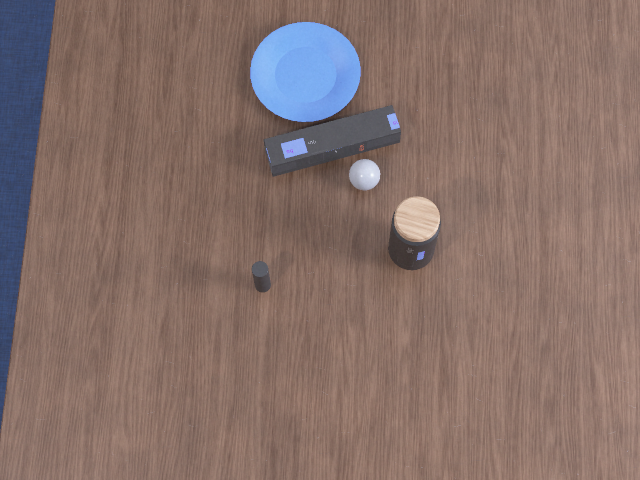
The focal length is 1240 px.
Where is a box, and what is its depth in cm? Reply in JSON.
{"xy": [332, 140], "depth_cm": 169.5}
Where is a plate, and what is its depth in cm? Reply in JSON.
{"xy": [305, 71], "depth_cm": 176.9}
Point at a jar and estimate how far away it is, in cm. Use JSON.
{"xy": [414, 233], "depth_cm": 155.5}
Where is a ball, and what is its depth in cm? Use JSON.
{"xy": [364, 174], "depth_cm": 167.8}
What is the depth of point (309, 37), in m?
1.779
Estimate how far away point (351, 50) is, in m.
1.767
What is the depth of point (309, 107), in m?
1.745
